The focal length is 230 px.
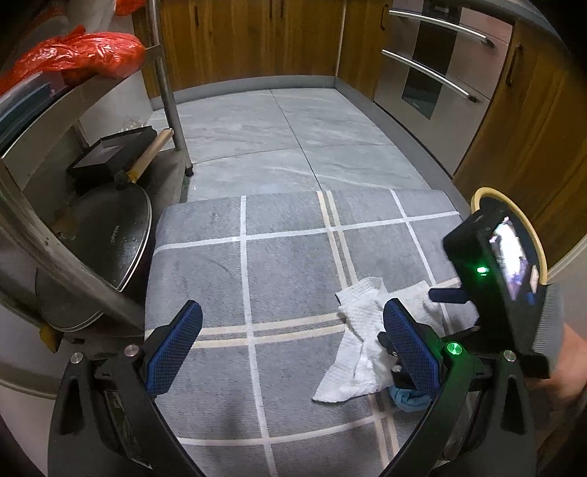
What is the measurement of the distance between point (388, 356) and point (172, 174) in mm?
621

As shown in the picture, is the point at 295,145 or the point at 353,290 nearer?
the point at 353,290

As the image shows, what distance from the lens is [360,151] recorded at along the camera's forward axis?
0.816 meters

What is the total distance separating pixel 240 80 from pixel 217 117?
389mm

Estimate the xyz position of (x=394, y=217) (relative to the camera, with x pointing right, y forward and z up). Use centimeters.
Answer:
(16.0, 32.4, 3.7)

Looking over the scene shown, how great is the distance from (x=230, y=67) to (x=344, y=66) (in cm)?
68.3

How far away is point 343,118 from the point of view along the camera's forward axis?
38.88 inches

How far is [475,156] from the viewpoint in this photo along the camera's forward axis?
1.557ft

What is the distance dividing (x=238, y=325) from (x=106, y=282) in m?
0.168

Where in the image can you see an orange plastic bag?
(84, 55)

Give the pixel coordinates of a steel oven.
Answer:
(440, 62)

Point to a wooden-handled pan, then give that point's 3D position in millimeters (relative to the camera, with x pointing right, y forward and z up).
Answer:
(110, 229), at (-298, 285, 19)

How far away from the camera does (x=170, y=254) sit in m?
0.271

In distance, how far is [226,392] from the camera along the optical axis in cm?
18.5

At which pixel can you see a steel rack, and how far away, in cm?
[167, 96], 45.2 cm

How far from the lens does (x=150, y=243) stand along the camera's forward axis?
0.994 ft

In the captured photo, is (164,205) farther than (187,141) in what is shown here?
No

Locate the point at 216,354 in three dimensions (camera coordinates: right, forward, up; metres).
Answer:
(-0.078, 0.207, -0.119)

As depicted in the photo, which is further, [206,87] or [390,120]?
[206,87]

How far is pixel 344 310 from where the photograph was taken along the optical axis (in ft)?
0.797

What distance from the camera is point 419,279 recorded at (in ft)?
0.873
